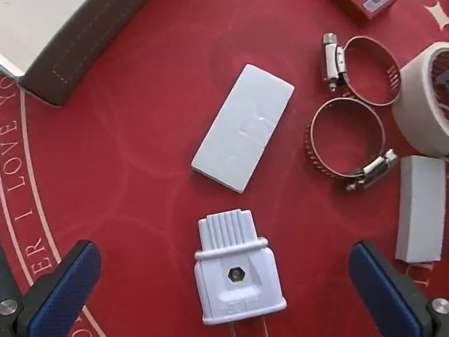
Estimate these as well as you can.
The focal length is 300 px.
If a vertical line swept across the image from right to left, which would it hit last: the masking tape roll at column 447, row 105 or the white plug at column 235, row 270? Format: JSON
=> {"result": "the white plug"}
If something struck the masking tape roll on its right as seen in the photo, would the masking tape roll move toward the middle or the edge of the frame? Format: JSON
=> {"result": "the middle"}
